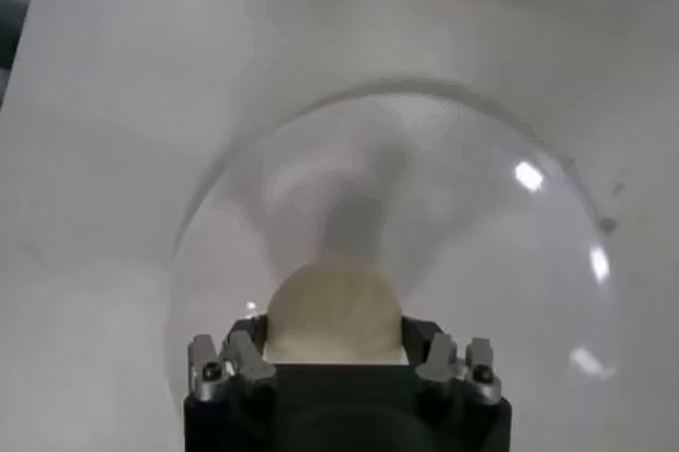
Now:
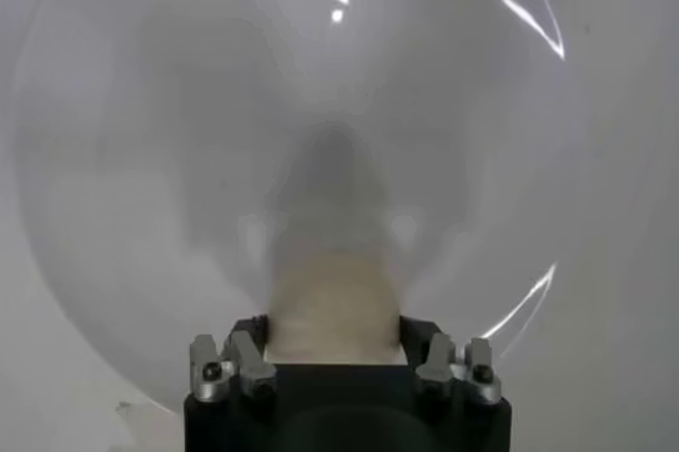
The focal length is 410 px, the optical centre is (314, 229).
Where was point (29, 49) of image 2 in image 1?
[211, 193]
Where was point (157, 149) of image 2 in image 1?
[276, 285]
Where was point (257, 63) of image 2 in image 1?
[372, 241]
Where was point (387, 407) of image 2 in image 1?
on the gripper
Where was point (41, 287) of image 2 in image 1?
[152, 364]
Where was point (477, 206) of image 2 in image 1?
[509, 397]
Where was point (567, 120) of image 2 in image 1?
[601, 348]
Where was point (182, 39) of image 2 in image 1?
[322, 209]
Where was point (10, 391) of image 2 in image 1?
[101, 437]
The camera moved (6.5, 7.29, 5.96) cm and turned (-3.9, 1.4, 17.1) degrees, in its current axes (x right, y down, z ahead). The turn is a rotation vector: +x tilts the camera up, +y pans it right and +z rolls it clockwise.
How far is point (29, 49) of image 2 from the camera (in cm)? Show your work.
Match in image 1: (211, 193)
Lens distortion: small
Without the rotation = (211, 193) rotated by (3.9, -1.4, -17.1) degrees = (190, 199)
Shift in x = 190 − 29 = 161 px
Pixels from centre = 190 − 314 = -124 px
Depth = (focal length × move right − pixels from centre × move ahead) / shift = (410 × 6.5 − (-124) × 5.96) / 161 = (2665 − (-739.04)) / 161 = 3404.04 / 161 = 21.1 cm
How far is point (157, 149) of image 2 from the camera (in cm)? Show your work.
Match in image 1: (276, 285)
Lens distortion: small
Without the rotation = (276, 285) rotated by (3.9, -1.4, -17.1) degrees = (280, 267)
Shift in x = 280 − 157 = 123 px
Pixels from centre = 280 − 314 = -34 px
Depth = (focal length × move right − pixels from centre × move ahead) / shift = (410 × 6.5 − (-34) × 5.96) / 123 = (2665 − (-202.64)) / 123 = 2867.64 / 123 = 23.3 cm
